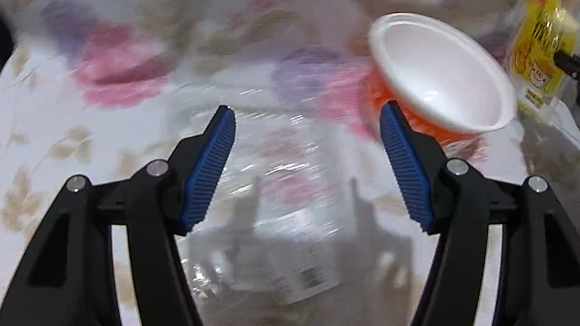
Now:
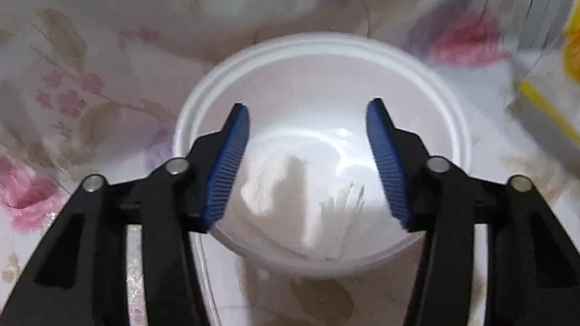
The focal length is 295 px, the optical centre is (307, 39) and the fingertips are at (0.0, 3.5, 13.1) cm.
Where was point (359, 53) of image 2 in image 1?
[464, 45]
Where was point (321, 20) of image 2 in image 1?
[436, 12]
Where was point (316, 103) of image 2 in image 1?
[423, 65]
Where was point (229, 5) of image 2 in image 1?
out of view
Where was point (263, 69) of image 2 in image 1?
[414, 29]
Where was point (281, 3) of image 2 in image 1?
out of view
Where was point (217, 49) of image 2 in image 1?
[376, 5]
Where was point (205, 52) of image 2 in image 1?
[369, 4]
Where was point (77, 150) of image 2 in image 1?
[229, 41]
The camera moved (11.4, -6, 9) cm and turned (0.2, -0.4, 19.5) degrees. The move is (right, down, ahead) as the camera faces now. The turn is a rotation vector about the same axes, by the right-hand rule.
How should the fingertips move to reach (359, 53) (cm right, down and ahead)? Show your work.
In image 1: (464, 45)
Lens distortion: too large to triangulate
Estimated depth ~ 18.6 cm
Right of the camera = (x - centre x) * depth / focal length = (359 - 307) * 18.6 / 295 = 3.3 cm
Down from the camera = (y - centre y) * depth / focal length = (53 - 39) * 18.6 / 295 = 0.9 cm
Offset = (right, down, depth) - fingertips = (3.3, 0.9, 18.6) - (0.0, 3.5, 13.1) = (3.3, -2.6, 5.5) cm
Would the fingertips close on that exact spot? no
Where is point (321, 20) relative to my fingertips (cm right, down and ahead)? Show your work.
In image 1: (436, 12)
Lens distortion: too large to triangulate
Estimated depth ~ 19.9 cm
Right of the camera = (x - centre x) * depth / focal length = (321 - 307) * 19.9 / 295 = 0.9 cm
Down from the camera = (y - centre y) * depth / focal length = (20 - 39) * 19.9 / 295 = -1.3 cm
Offset = (right, down, depth) - fingertips = (0.9, -1.3, 19.9) - (0.0, 3.5, 13.1) = (0.9, -4.8, 6.8) cm
Would the fingertips close on that exact spot? no
